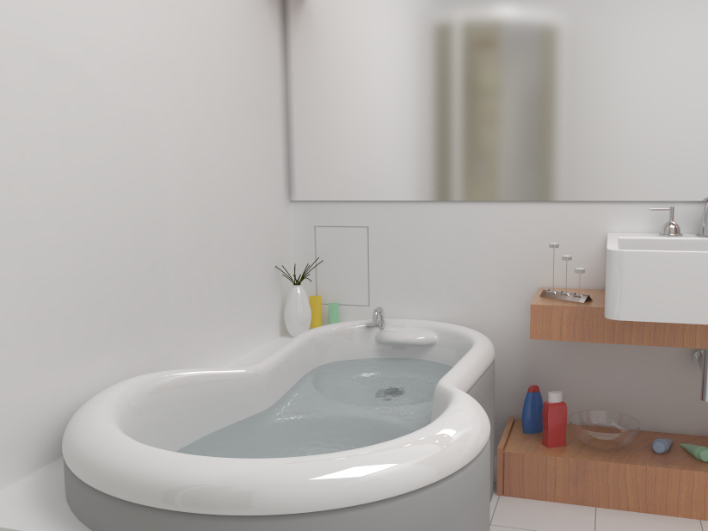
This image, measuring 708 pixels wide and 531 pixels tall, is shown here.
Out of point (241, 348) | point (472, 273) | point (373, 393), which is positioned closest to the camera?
point (373, 393)

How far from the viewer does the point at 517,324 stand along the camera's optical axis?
9.84ft

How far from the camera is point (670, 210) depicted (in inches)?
106

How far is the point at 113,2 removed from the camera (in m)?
2.06

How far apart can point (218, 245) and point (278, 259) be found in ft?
1.66

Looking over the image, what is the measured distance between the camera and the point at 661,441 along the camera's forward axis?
267 cm

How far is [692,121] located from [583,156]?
384 millimetres

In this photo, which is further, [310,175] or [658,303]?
[310,175]

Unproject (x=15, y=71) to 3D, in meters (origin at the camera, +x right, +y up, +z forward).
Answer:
(-0.76, 0.44, 1.73)

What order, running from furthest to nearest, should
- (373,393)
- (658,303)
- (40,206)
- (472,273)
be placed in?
(472,273)
(373,393)
(658,303)
(40,206)

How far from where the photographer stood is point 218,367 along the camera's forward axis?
8.74 ft

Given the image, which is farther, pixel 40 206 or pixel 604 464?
pixel 604 464

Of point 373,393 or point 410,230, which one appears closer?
point 373,393

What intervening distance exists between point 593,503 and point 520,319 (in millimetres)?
732

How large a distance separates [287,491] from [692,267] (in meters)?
1.49

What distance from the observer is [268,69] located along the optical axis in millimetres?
2993

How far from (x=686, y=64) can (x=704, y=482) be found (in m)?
1.43

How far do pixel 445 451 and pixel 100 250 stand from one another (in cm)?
108

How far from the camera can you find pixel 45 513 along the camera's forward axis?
1.60 m

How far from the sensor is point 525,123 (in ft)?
9.44

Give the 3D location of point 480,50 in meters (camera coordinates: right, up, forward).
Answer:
(0.48, 0.81, 2.89)

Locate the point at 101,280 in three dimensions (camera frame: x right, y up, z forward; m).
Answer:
(-0.67, -0.04, 2.04)

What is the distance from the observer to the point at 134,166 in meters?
2.17
